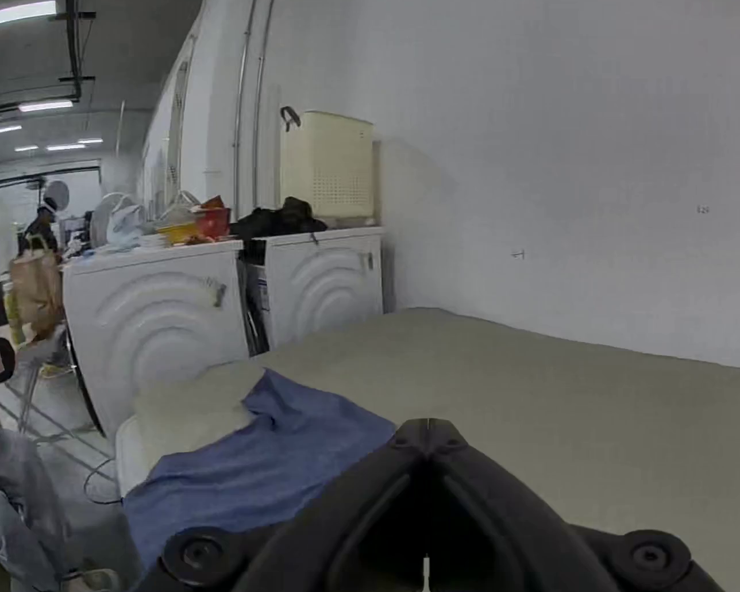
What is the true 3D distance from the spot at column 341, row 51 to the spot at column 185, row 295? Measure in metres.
~1.648 m
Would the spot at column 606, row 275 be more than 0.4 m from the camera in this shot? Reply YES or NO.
YES
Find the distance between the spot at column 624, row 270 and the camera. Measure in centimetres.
82.7 cm from the camera.
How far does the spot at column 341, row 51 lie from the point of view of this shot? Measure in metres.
I'd say 1.612 m.
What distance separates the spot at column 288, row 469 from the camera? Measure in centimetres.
The spot at column 288, row 469 sits about 49.2 cm away.
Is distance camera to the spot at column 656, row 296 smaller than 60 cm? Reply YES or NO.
NO
